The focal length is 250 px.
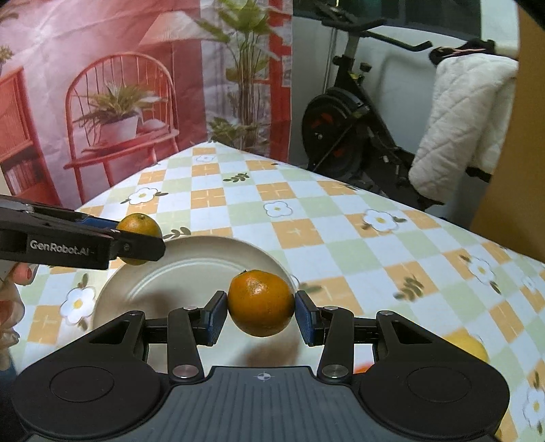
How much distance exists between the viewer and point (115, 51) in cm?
56.1

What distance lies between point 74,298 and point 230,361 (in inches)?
8.25

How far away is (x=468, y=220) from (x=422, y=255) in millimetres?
806

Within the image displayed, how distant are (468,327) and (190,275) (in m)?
0.32

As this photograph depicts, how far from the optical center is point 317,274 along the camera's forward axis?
0.28 meters

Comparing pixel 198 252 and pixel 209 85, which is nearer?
pixel 198 252

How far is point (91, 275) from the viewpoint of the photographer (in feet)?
0.89

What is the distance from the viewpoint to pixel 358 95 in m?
0.96

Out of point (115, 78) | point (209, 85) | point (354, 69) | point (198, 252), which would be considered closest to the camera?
point (198, 252)

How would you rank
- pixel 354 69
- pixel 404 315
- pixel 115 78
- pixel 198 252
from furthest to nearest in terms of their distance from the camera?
pixel 354 69, pixel 115 78, pixel 198 252, pixel 404 315

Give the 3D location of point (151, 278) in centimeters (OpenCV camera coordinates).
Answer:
(-12.3, 4.5, 26.0)

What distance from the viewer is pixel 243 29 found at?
2.345ft

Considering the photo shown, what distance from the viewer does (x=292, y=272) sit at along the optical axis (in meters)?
0.28

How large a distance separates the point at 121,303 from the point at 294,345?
0.582 feet

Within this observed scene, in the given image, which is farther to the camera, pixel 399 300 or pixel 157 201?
pixel 157 201

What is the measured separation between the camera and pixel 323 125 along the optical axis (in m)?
1.20

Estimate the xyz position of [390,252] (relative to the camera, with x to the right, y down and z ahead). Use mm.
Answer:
(166, 19, 300)

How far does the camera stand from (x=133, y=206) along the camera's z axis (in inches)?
15.20

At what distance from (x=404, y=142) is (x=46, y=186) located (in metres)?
1.64

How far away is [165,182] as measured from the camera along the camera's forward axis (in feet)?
1.47

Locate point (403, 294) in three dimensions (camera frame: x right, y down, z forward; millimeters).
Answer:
(158, 63, 248)

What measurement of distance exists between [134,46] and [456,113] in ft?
3.29

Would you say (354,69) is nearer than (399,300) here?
No
